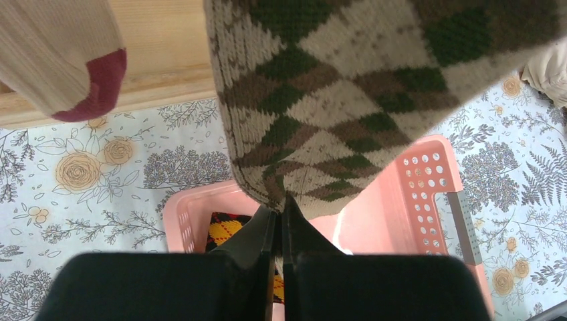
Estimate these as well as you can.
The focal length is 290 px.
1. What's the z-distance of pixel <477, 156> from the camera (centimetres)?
42.5 centimeters
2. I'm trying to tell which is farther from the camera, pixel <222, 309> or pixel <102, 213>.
pixel <102, 213>
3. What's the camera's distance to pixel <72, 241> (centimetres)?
27.8 centimeters
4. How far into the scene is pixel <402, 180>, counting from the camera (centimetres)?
37.5 centimeters
